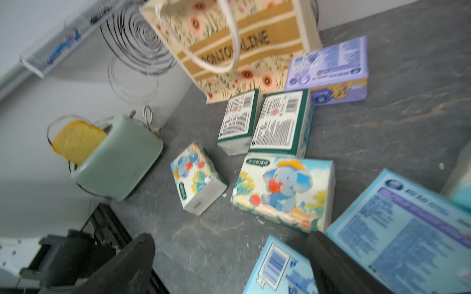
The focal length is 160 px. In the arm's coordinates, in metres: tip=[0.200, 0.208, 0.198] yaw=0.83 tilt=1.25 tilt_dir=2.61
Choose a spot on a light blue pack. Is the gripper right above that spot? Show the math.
Light blue pack: pixel (403, 231)
Going straight down, the gripper lands at: (295, 269)
Error right in the picture ≈ 0.104 m
Error up in the picture ≈ 0.022 m
Picture right, in the arm's axes = (cos(yaw), sin(yaw)) = (cos(0.83), sin(0.83)) = (0.675, 0.738)
Picture up, in the arm's axes = (-sin(yaw), cos(yaw)) = (-0.738, 0.675)
Move = error right · picture right + error up · picture up = 0.104 · (0.675, 0.738) + 0.022 · (-0.738, 0.675) = (0.054, 0.092) m
New position = tip + move = (0.200, 0.208) + (0.054, 0.092) = (0.254, 0.300) m
Distance to move = √(0.054² + 0.092²) = 0.107 m
Lined up (within 0.02 m)? 0.107 ≥ 0.02, so no
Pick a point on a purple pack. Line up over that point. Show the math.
Purple pack: pixel (331, 70)
Going straight down, the gripper lands at: (295, 269)
Error right in the picture ≈ 0.134 m
Error up in the picture ≈ 0.269 m
Picture right, in the arm's axes = (cos(yaw), sin(yaw)) = (cos(0.83), sin(0.83)) = (0.675, 0.738)
Picture up, in the arm's axes = (-sin(yaw), cos(yaw)) = (-0.738, 0.675)
Move = error right · picture right + error up · picture up = 0.134 · (0.675, 0.738) + 0.269 · (-0.738, 0.675) = (-0.108, 0.280) m
New position = tip + move = (0.200, 0.208) + (-0.108, 0.280) = (0.092, 0.488) m
Distance to move = √((-0.108)² + 0.280²) = 0.300 m
Already lined up (within 0.02 m)? 0.300 ≥ 0.02, so no
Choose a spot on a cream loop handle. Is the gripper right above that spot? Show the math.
Cream loop handle: pixel (216, 68)
Going straight down, the gripper lands at: (295, 269)
Error right in the picture ≈ -0.077 m
Error up in the picture ≈ 0.379 m
Picture right, in the arm's axes = (cos(yaw), sin(yaw)) = (cos(0.83), sin(0.83)) = (0.675, 0.738)
Picture up, in the arm's axes = (-sin(yaw), cos(yaw)) = (-0.738, 0.675)
Move = error right · picture right + error up · picture up = -0.077 · (0.675, 0.738) + 0.379 · (-0.738, 0.675) = (-0.332, 0.199) m
New position = tip + move = (0.200, 0.208) + (-0.332, 0.199) = (-0.132, 0.407) m
Distance to move = √((-0.332)² + 0.199²) = 0.387 m
Lined up (within 0.02 m)? 0.387 ≥ 0.02, so no
